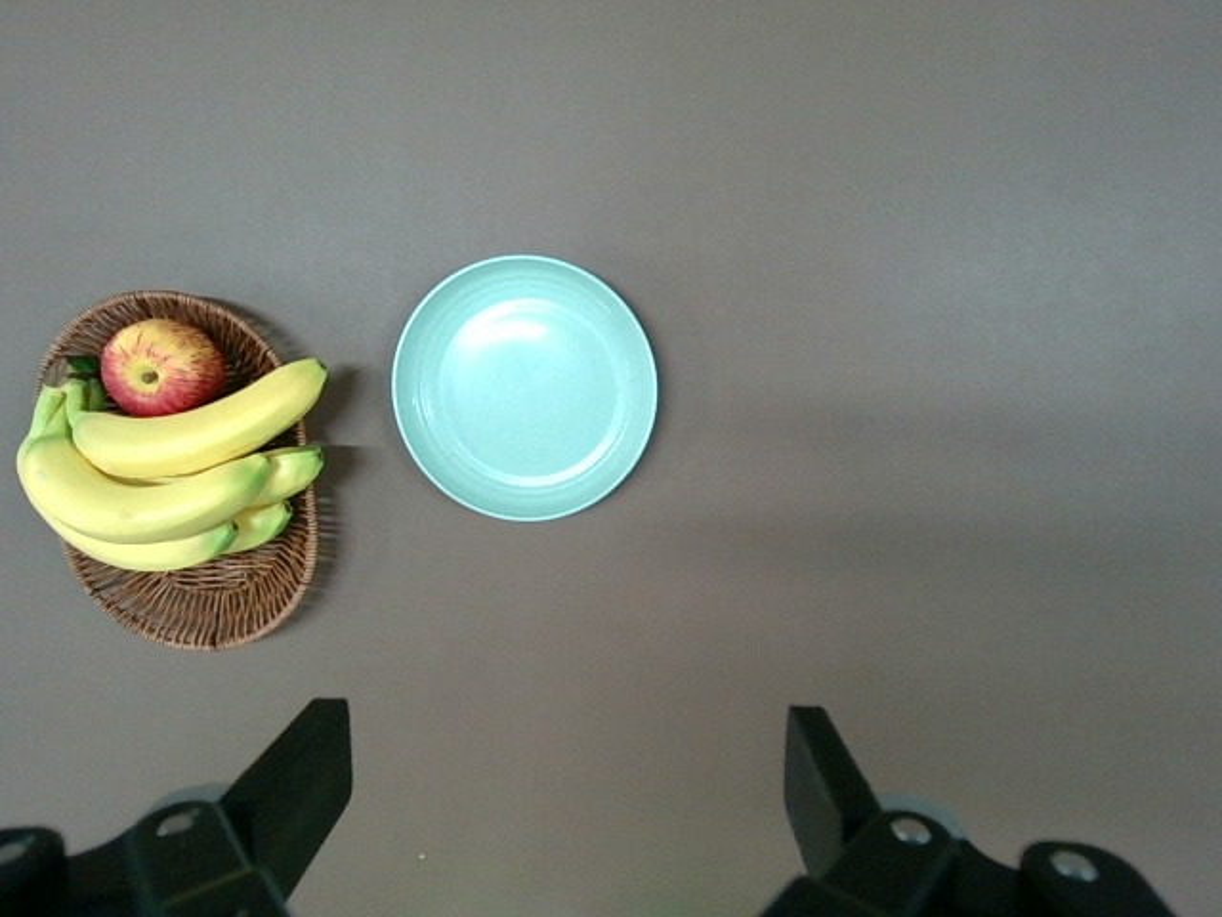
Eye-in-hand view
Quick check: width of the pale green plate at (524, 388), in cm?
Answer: 19.9 cm
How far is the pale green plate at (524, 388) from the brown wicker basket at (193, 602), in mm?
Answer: 324 mm
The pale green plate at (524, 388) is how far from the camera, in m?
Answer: 0.571 m
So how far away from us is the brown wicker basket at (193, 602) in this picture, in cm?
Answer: 59.9 cm
